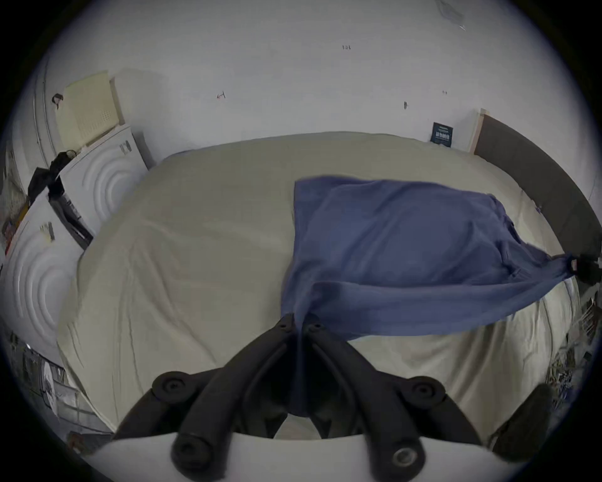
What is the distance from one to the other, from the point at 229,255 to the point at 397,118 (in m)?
1.062

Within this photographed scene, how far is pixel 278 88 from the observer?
0.658 meters

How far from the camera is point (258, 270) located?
253 millimetres

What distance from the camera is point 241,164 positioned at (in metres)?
0.536

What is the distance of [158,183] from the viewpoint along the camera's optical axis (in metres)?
0.554

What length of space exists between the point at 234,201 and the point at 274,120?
2.221 feet

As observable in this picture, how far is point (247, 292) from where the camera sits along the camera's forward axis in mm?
230

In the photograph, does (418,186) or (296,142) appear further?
(296,142)

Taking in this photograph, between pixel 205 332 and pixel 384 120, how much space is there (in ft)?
3.686

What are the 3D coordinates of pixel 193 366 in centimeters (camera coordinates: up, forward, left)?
(-15.9, 16.3, 13.8)

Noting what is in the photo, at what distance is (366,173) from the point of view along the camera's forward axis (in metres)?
0.438

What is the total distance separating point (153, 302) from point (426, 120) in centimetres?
136.3

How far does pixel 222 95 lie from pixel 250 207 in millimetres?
803

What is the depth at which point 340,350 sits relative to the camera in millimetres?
70

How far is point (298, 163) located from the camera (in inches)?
19.63

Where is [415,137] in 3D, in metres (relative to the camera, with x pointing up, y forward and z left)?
(0.620, 0.799, -0.684)

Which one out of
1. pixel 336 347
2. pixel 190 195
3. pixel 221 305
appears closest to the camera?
pixel 336 347

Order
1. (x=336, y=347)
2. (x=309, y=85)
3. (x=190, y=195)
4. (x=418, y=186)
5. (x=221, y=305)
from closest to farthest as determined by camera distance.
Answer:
(x=336, y=347)
(x=221, y=305)
(x=418, y=186)
(x=190, y=195)
(x=309, y=85)

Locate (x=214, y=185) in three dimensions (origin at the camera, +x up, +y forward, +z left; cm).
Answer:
(16.0, 45.0, 24.4)

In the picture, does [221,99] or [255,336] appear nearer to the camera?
[255,336]

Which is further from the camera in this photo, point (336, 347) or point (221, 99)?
point (221, 99)

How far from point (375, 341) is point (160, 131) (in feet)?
4.499

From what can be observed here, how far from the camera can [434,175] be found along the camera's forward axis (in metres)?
0.438
